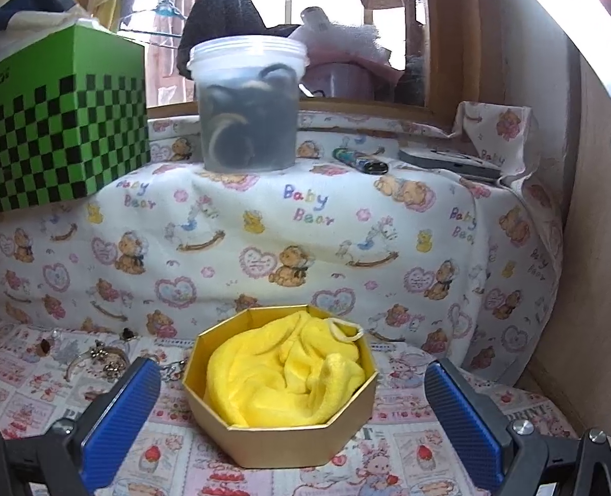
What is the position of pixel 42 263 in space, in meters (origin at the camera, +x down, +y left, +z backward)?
(0.009, 0.251, -0.220)

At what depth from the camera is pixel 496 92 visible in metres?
0.289

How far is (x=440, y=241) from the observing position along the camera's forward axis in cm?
23.6

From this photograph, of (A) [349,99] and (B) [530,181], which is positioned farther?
(A) [349,99]

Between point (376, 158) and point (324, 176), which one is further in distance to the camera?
point (376, 158)

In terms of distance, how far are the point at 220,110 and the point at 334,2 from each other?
1.476 meters

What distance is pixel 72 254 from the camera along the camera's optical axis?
8.72 inches

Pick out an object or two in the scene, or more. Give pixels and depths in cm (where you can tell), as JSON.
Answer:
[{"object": "wall", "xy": [602, 232]}, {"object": "gold octagonal box", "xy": [281, 390], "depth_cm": 17.8}]

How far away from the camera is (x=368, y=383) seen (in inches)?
6.41

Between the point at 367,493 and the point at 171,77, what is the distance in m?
1.107

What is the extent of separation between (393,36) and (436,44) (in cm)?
123.8

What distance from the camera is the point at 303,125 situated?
300 millimetres

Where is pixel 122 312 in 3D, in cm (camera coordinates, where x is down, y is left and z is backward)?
(5.7, 16.9, -24.8)

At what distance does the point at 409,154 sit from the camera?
26.4cm

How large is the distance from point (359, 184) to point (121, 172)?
0.657ft

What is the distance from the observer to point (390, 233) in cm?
22.5

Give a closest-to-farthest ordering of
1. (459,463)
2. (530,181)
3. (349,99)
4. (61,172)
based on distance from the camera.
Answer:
(459,463)
(61,172)
(530,181)
(349,99)

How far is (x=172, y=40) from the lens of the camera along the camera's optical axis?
2.397 feet
